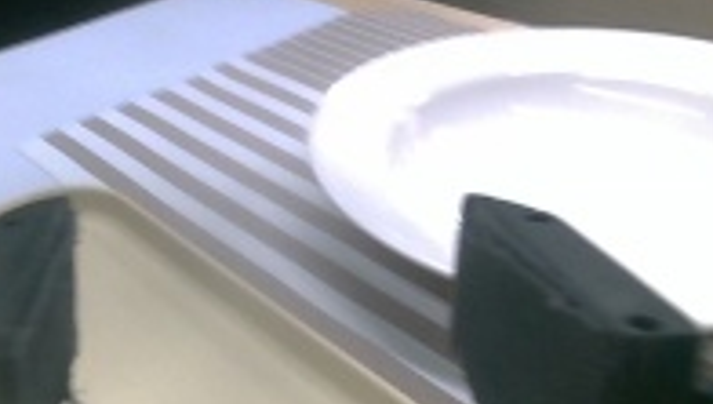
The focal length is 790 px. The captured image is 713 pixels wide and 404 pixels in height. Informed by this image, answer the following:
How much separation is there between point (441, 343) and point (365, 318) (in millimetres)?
27

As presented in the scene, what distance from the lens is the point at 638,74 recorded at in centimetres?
37.8

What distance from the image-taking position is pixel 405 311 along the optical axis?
11.05 inches

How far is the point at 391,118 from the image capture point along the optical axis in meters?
0.349

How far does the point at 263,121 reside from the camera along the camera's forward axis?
0.400 metres

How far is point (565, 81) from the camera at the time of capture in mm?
385

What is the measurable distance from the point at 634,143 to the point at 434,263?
0.150m

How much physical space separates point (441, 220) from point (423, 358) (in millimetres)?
62

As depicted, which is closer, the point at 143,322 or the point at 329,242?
the point at 143,322

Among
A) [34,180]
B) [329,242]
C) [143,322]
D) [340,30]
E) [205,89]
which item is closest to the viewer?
[143,322]

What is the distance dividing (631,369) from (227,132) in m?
0.331

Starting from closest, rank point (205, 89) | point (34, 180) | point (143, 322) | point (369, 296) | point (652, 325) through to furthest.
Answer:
point (652, 325) < point (143, 322) < point (369, 296) < point (34, 180) < point (205, 89)

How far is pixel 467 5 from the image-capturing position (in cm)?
171.8

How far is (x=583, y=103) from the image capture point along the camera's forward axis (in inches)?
14.94

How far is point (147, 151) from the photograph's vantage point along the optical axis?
373 mm

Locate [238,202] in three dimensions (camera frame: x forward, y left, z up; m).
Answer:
(0.337, 0.051, 0.000)

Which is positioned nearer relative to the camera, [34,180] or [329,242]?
[329,242]

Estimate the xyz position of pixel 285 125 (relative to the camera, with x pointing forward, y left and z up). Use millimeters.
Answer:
(398, 36, 38)

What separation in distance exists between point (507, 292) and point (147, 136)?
32.4cm

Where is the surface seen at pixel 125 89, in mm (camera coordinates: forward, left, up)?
(437, 131, 65)

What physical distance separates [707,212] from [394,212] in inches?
4.68

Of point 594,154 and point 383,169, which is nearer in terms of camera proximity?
point 383,169

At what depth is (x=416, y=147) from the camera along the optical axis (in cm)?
34.8
